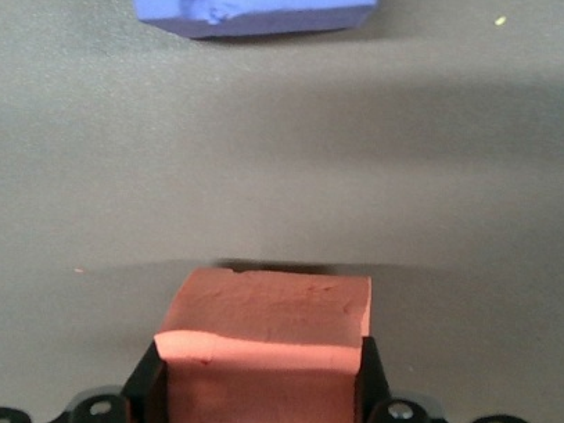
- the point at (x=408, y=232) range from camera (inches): 8.0
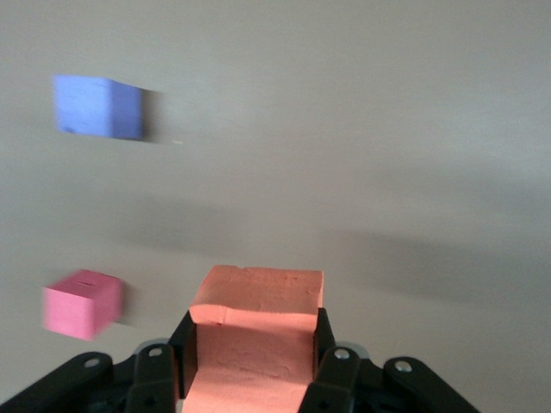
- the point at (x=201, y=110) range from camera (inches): 15.2
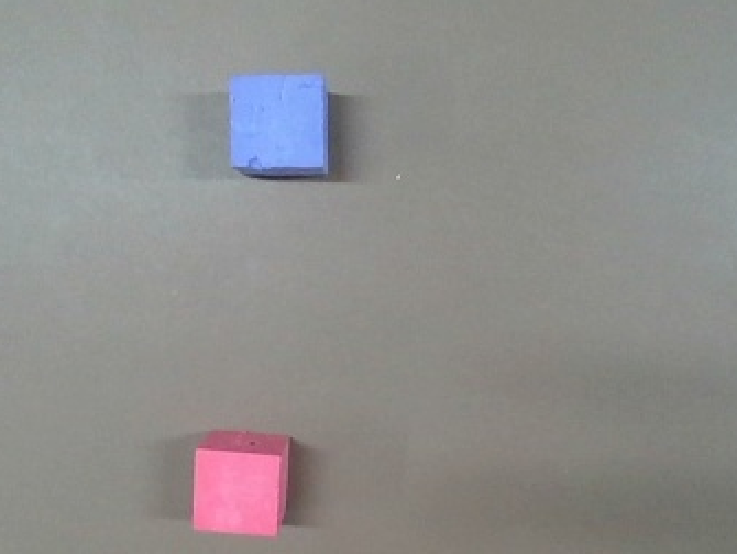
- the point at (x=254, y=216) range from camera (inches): 24.8
